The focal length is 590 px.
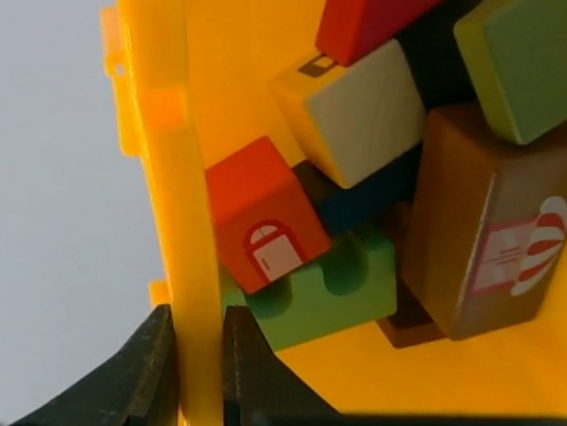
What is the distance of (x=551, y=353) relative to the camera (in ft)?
0.67

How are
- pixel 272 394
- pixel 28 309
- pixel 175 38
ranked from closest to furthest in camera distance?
1. pixel 272 394
2. pixel 175 38
3. pixel 28 309

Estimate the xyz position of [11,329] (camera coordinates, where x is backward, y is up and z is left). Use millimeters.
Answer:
(-566, -116, 272)

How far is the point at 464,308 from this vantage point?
194mm

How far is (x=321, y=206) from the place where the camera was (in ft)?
0.64

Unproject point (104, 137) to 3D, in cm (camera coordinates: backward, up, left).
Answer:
(-52.3, 6.7, 16.1)

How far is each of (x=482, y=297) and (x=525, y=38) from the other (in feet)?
0.26

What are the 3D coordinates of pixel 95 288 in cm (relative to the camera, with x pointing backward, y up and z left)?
(-57.4, -7.5, 18.8)

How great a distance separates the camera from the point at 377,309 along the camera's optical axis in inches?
8.54

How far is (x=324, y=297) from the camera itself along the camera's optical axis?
0.21m

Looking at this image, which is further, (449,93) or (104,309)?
(104,309)

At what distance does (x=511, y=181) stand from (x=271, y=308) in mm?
87

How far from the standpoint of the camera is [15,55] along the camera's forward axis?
0.48 m

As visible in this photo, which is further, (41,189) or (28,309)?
(28,309)

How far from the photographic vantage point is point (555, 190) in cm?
18.0

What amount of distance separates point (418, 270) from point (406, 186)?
0.097ft

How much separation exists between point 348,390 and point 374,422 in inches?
7.92

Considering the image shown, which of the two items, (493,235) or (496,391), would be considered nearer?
(493,235)

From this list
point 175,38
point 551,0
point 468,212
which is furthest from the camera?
point 468,212

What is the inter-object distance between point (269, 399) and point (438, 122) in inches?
4.93

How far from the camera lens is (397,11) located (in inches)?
6.80

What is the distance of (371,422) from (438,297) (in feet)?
0.57

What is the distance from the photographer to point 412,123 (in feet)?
0.62
